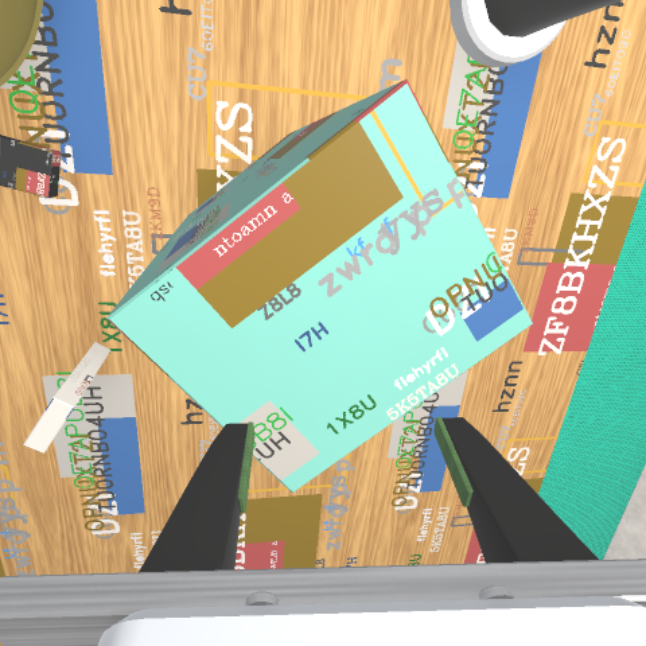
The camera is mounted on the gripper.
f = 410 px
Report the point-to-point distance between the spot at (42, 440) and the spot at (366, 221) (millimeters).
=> about 278 millimeters
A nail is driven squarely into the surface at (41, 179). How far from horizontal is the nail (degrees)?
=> about 90 deg
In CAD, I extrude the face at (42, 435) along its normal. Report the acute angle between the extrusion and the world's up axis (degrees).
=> about 0 deg
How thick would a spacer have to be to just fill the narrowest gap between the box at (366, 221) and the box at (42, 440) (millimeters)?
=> about 128 millimeters
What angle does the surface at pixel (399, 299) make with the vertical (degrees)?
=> about 90 deg
